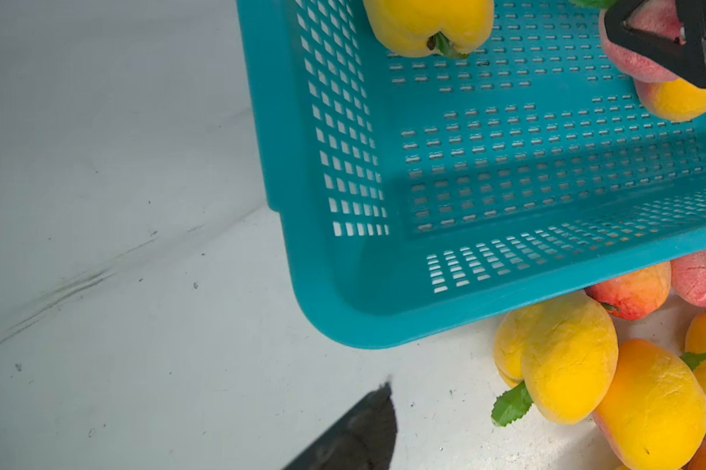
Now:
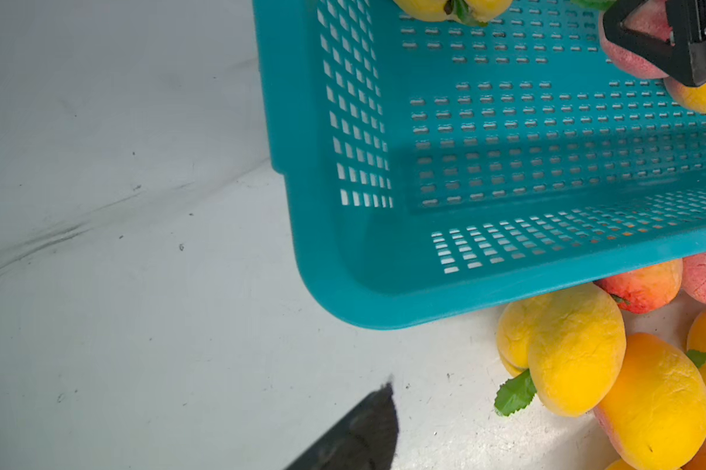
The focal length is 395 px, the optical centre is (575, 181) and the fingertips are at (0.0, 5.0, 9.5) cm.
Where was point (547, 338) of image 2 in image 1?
[539, 349]
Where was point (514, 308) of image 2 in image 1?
[507, 323]
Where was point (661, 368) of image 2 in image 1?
[654, 371]
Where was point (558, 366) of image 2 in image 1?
[550, 375]
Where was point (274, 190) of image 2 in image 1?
[275, 226]
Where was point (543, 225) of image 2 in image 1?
[532, 241]
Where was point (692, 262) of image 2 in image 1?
[681, 266]
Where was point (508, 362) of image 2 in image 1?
[505, 375]
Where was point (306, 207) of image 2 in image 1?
[300, 240]
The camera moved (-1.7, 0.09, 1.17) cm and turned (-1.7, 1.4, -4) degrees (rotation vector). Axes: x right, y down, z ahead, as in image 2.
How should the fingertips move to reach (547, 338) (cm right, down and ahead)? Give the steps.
In image 1: (539, 349)
Lens distortion: small
Corrected for the turn = (539, 349) rotated by (1.7, -1.4, 4) degrees = (519, 333)
Disparity in x = 519 - 547 = -28 px
Pixels from centre = 519 - 575 = -56 px
Depth = (focal length · move right - pixels from centre · move ahead) / disparity = (395 · (-1.7) - (-56) · 1.17) / (-28) = (-671.5 - (-65.52)) / (-28) = -605.98 / (-28) = 21.6 cm
Right of the camera ≈ -1.5 cm
Down from the camera ≈ 8.1 cm
Offset = (right, down, depth) - fingertips = (-1.5, 8.1, 21.6) - (0.0, 5.0, 9.5) = (-1.5, 3.1, 12.1) cm
If I closed now, would that point be between the fingertips? no
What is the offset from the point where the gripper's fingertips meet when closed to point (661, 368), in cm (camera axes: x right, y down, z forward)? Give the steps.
In image 1: (654, 371)
Lens distortion: small
Corrected for the turn = (654, 371) rotated by (1.7, -1.4, 4) degrees = (630, 361)
Disparity in x = 630 - 661 = -31 px
Pixels from centre = 630 - 575 = 55 px
Depth = (focal length · move right - pixels from centre · move ahead) / disparity = (395 · (-1.7) - 55 · 1.17) / (-31) = (-671.5 - 64.35) / (-31) = -735.85 / (-31) = 23.7 cm
Right of the camera ≈ 5.1 cm
Down from the camera ≈ 10.5 cm
Offset = (right, down, depth) - fingertips = (5.1, 10.5, 23.7) - (0.0, 5.0, 9.5) = (5.1, 5.5, 14.2) cm
If I closed now, would that point be between the fingertips? no
